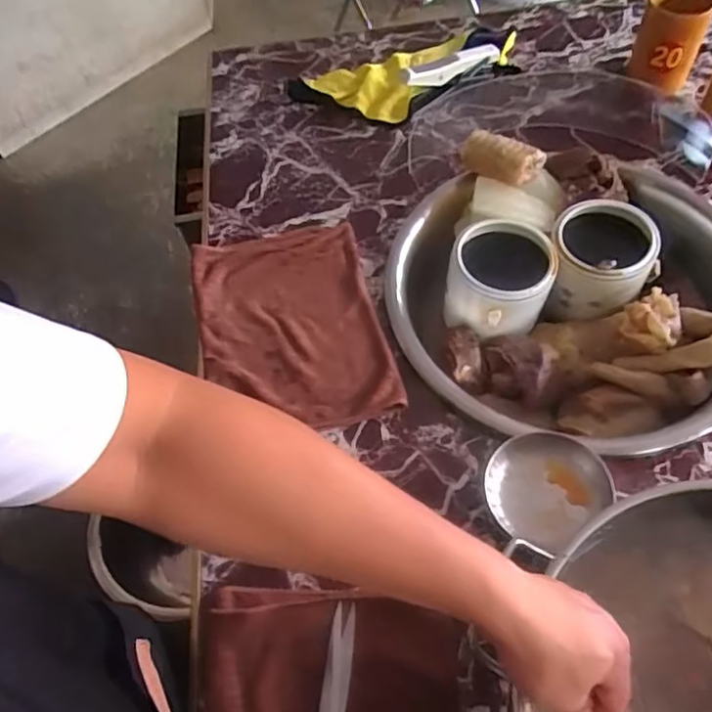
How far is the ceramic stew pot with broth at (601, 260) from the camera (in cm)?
81.0
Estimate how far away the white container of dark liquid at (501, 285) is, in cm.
79.6
